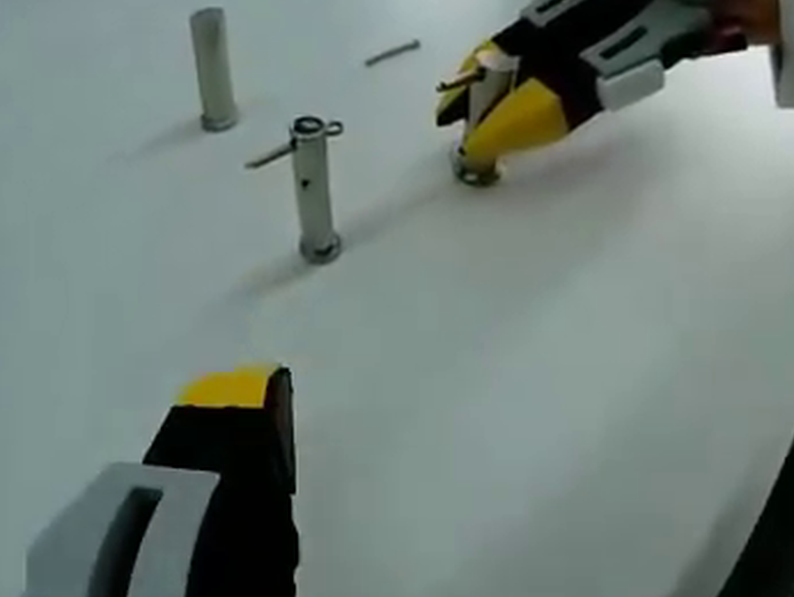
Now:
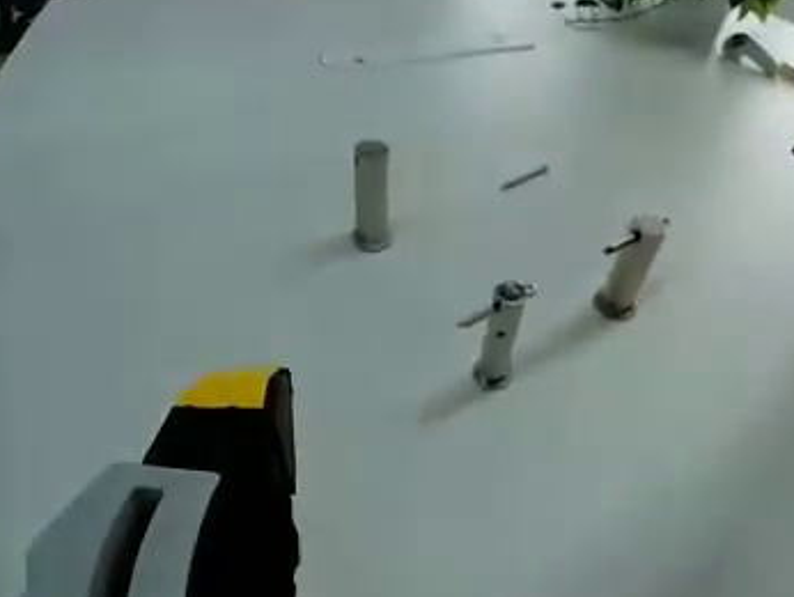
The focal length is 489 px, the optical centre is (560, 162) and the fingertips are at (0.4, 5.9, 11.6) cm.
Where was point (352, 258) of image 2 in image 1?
[196, 142]
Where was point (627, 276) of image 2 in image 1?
[473, 121]
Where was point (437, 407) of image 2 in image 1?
[256, 286]
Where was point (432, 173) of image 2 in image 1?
[295, 57]
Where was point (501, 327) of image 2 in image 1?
[304, 172]
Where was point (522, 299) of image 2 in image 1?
[320, 134]
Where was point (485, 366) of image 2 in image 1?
[309, 236]
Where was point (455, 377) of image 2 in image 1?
[281, 254]
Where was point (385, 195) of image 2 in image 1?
[225, 67]
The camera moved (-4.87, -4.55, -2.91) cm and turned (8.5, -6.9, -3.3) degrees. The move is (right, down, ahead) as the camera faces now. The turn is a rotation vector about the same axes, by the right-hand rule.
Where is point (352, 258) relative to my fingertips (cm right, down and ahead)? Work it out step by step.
Same point in image 1: (196, 142)
Lens distortion: too large to triangulate
Estimated depth ~ 26.5 cm
Right of the camera ~ -12.3 cm
Down from the camera ~ 5.6 cm
From the fingertips = (right, down, depth) - fingertips = (-12.3, 5.6, 26.5) - (0.4, 5.9, 11.6) = (-12.7, -0.3, 14.9) cm
If I closed now, would that point be between the fingertips? no
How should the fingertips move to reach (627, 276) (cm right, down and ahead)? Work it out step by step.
Same point in image 1: (473, 121)
Lens distortion: small
With the camera's turn undone = (473, 121) rotated by (-8.5, 6.9, 3.3) degrees = (533, 191)
Shift in x = 533 - 627 = -94 px
Pixels from centre = 533 - 560 = -27 px
Depth = (focal length * move right - pixels from centre * move ahead) / shift = (489 * (-4.87) - (-27) * (-2.91)) / (-94) = (-2381.43 - 78.57) / (-94) = -2460 / (-94) = 26.2 cm
Right of the camera ~ 3.7 cm
Down from the camera ~ 6.3 cm
From the fingertips = (right, down, depth) - fingertips = (3.7, 6.3, 26.2) - (0.4, 5.9, 11.6) = (3.3, 0.4, 14.6) cm
If I closed now, would that point be between the fingertips? no
